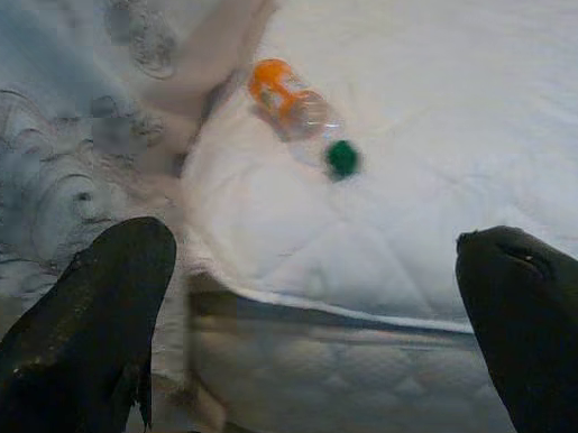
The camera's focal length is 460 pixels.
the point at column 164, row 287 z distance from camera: 9.7 centimeters
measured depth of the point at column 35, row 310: 6.6 centimeters
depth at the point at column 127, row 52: 41.6 centimeters
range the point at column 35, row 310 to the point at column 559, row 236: 41.9 centimeters
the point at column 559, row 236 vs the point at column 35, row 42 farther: the point at column 559, row 236
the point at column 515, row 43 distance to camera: 60.9 centimeters
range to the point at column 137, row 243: 8.5 centimeters
